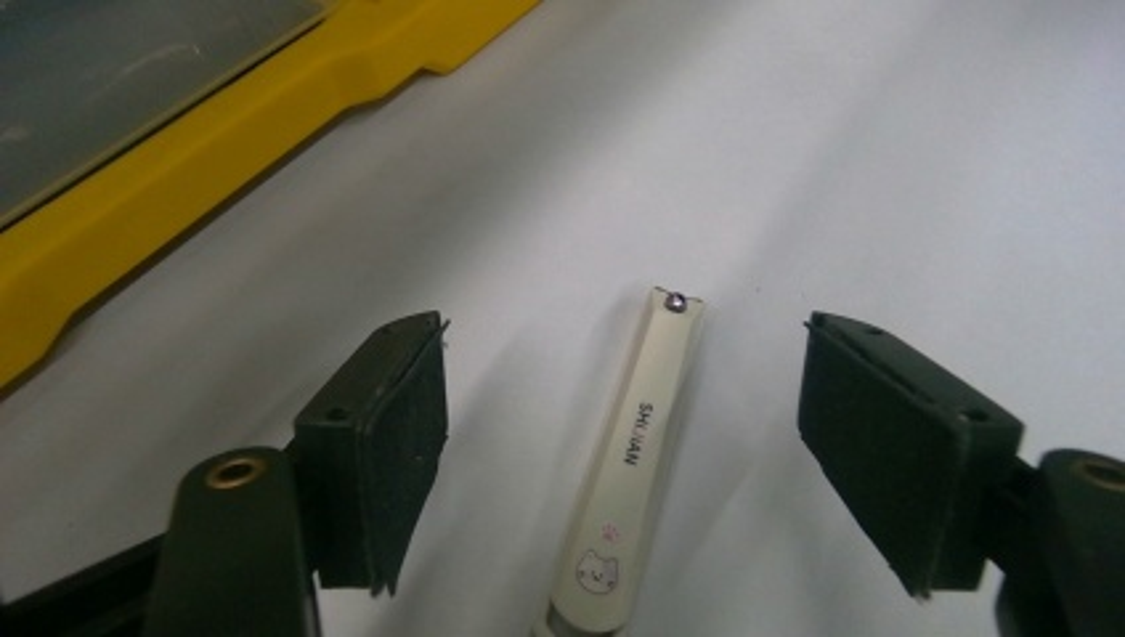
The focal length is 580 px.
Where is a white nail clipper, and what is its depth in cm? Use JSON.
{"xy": [598, 574], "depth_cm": 9.6}
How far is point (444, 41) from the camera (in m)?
0.157
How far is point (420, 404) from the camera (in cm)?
8.3
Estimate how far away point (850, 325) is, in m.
0.088
